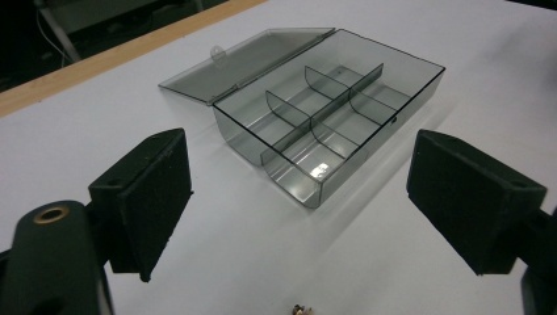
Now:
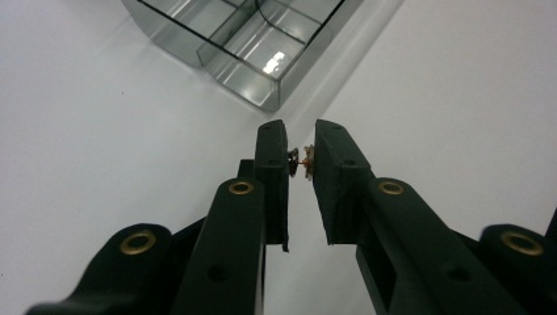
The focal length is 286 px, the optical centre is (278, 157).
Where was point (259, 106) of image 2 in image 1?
[302, 203]
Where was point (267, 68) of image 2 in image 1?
[313, 174]
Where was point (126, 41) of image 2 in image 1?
[208, 140]
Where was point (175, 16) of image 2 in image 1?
[249, 127]
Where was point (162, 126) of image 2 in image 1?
[221, 207]
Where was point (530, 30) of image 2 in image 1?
[546, 171]
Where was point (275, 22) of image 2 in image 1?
[323, 141]
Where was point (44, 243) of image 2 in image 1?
hidden
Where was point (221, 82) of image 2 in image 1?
[274, 179]
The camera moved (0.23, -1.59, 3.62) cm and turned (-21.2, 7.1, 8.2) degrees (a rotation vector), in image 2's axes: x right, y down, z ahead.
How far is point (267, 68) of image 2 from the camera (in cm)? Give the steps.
Same point in image 1: (313, 174)
Lens distortion: small
Corrected for the turn = (313, 174) rotated by (21.2, -7.1, -8.2) degrees = (272, 63)
Disparity in x = 272 - 267 = 5 px, too small to triangulate
Depth: about 20.2 cm
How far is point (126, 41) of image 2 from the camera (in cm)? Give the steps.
Same point in image 1: (208, 140)
Lens distortion: small
Corrected for the turn = (208, 140) rotated by (21.2, -7.1, -8.2) degrees = (150, 38)
Disparity in x = 150 - 126 = 24 px
Pixels from centre = 150 - 278 = -128 px
Depth = (focal length * move right - pixels from centre * move ahead) / disparity = (286 * 0.23 - (-128) * 3.62) / 24 = (65.78 - (-463.36)) / 24 = 529.14 / 24 = 22.0 cm
